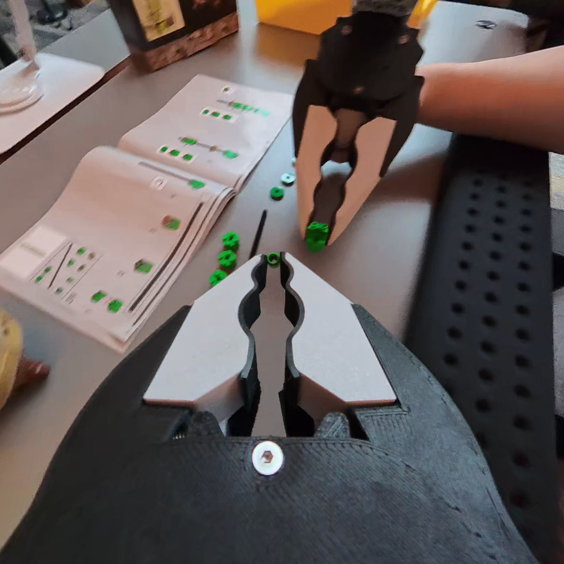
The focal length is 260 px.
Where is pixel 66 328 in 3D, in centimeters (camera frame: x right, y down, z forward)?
(-18.9, 4.0, 21.9)

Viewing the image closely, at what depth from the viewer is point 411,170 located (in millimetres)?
305

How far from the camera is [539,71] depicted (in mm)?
239

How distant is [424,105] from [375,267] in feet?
0.580

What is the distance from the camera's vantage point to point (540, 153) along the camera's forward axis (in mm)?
287

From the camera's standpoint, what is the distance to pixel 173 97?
367 mm

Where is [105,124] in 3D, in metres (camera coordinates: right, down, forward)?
(-0.241, -0.214, 0.340)

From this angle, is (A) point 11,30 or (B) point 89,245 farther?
(A) point 11,30

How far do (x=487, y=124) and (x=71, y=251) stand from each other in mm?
441

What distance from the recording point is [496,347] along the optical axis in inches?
7.66

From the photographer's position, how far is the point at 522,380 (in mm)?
185

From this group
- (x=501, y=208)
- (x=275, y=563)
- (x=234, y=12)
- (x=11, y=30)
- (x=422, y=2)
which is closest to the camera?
(x=275, y=563)

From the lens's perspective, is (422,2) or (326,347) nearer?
(326,347)

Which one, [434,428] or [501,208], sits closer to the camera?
[434,428]

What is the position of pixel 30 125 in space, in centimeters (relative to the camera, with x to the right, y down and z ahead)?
(-34.0, -21.0, 33.4)

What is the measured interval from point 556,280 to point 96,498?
594 millimetres

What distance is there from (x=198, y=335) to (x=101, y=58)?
582mm

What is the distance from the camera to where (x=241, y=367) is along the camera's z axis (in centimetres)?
7.2

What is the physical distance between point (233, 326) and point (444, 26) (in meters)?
0.672

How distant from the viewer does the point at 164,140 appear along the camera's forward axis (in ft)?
1.056

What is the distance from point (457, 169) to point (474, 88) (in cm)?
7.2

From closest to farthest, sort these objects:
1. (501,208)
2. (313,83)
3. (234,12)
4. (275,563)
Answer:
(275,563) → (313,83) → (501,208) → (234,12)

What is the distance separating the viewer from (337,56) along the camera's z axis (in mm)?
188
